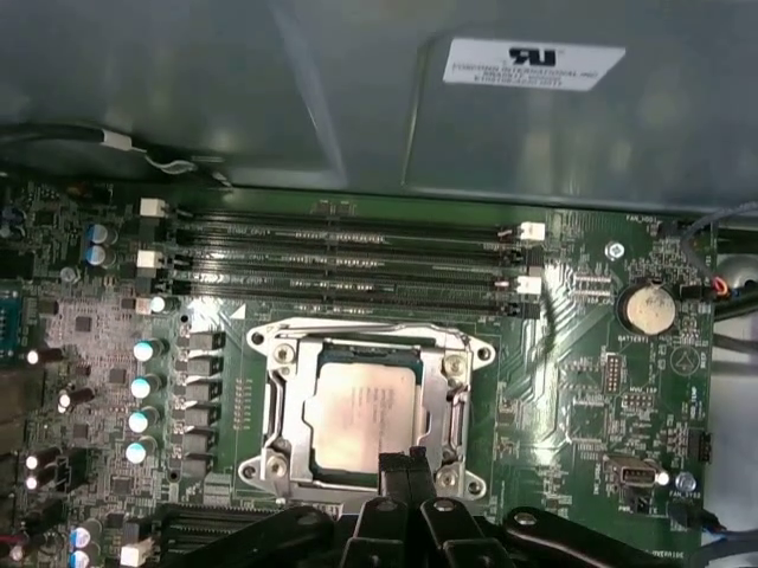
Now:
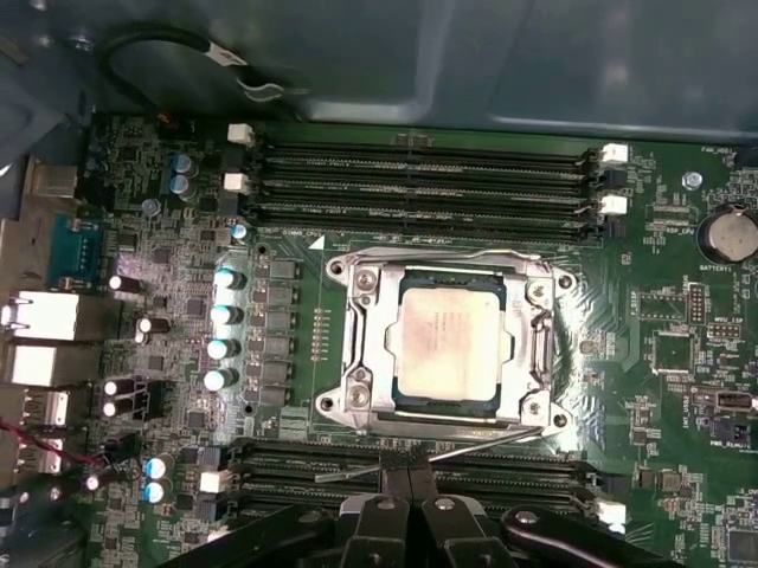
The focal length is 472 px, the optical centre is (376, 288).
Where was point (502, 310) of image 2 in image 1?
[418, 385]
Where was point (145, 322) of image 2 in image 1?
[64, 397]
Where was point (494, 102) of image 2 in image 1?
[410, 179]
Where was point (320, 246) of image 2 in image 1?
[241, 316]
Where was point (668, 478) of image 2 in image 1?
hidden
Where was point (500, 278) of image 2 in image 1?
[418, 352]
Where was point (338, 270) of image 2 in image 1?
[258, 340]
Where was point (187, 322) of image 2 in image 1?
[111, 390]
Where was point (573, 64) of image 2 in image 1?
[478, 160]
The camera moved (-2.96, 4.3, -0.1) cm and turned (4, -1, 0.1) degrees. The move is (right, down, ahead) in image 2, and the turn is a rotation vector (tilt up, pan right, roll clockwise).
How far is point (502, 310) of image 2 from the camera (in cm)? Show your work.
Match in image 1: (418, 385)
Lens distortion: small
Corrected for the turn = (418, 385) rotated by (-4, 1, -0.1) degrees = (427, 420)
Shift in y = 420 - 310 = 110 px
Pixels from centre = 420 - 288 = 132 px
Depth = (focal length · move down - pixels from centre · move ahead) / shift = (472 · 4.3 - 132 · (-0.1)) / 110 = (2029.6 - (-13.2)) / 110 = 2042.8 / 110 = 18.6 cm
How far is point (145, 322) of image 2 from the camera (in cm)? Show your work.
Match in image 1: (64, 397)
Lens distortion: small
Corrected for the turn = (64, 397) rotated by (-4, 1, -0.1) degrees = (70, 431)
Shift in y = 431 - 322 = 109 px
Pixels from centre = 431 - 288 = 143 px
Depth = (focal length · move down - pixels from centre · move ahead) / shift = (472 · 4.3 - 143 · (-0.1)) / 109 = (2029.6 - (-14.3)) / 109 = 2043.9 / 109 = 18.8 cm
